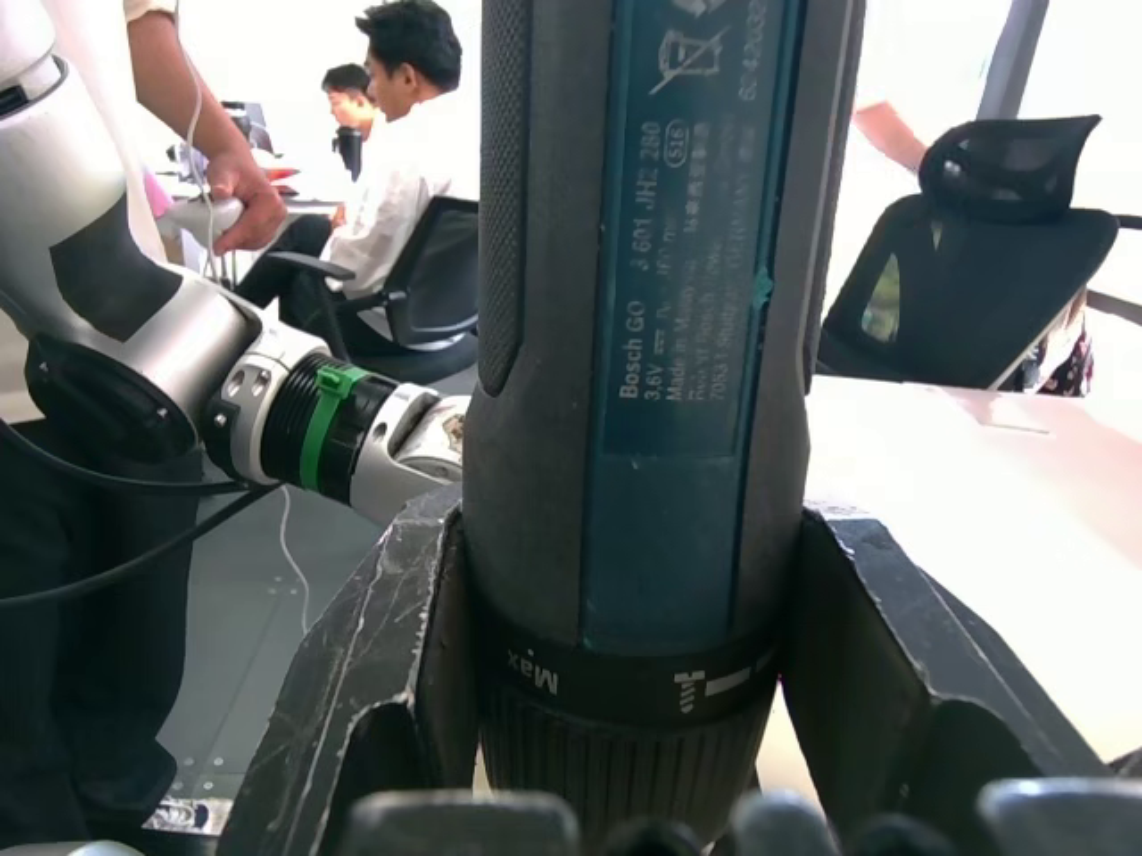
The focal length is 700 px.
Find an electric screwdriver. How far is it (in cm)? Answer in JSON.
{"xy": [661, 186], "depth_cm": 5.8}
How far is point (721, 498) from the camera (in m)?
0.07
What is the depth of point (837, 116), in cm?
6.1
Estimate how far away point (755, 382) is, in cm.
6.4
